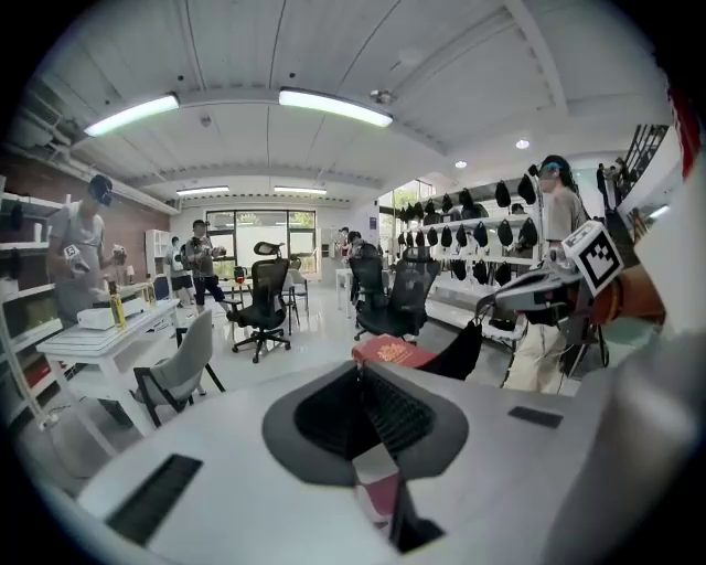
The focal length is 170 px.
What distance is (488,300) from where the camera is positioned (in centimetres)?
140.5

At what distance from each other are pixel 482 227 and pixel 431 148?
1562mm

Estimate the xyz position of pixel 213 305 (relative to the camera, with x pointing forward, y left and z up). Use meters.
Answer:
(3.110, 3.289, -0.581)

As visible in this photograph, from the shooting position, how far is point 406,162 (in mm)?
2799

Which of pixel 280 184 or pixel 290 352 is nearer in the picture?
pixel 290 352

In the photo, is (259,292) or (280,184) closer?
(259,292)

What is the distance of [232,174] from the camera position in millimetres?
2435

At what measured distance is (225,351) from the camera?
1522mm

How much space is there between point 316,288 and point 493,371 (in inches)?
175.72

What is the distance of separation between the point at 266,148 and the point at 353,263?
2.477 metres

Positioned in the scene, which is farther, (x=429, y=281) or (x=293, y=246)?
(x=293, y=246)

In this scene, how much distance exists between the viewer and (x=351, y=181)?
3.522 m

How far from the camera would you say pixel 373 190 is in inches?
161.36

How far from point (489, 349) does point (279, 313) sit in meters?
2.389

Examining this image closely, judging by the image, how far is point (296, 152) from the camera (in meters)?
2.401

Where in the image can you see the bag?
[458, 354]

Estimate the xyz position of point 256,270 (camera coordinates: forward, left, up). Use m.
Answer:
(1.313, 0.867, 0.078)

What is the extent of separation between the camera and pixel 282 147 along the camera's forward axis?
218.4 centimetres
